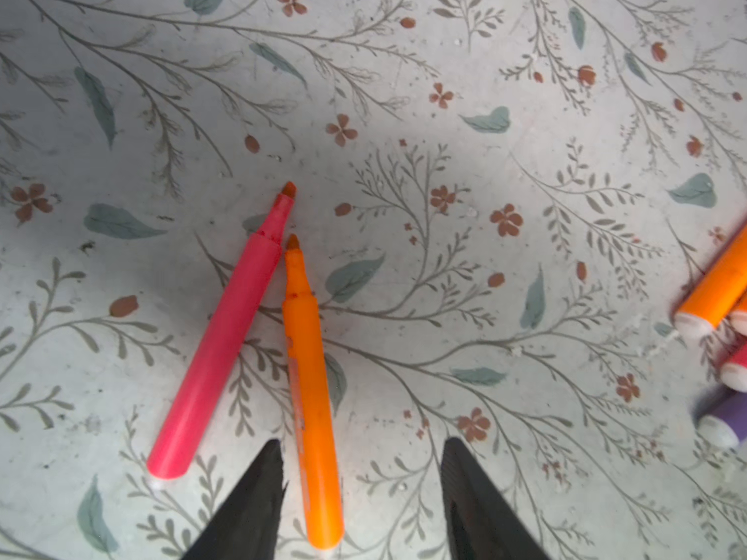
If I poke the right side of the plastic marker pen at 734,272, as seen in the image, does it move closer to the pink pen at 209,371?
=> Yes
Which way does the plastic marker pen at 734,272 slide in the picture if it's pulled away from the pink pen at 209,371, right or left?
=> Right
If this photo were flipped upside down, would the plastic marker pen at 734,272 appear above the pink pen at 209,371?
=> No
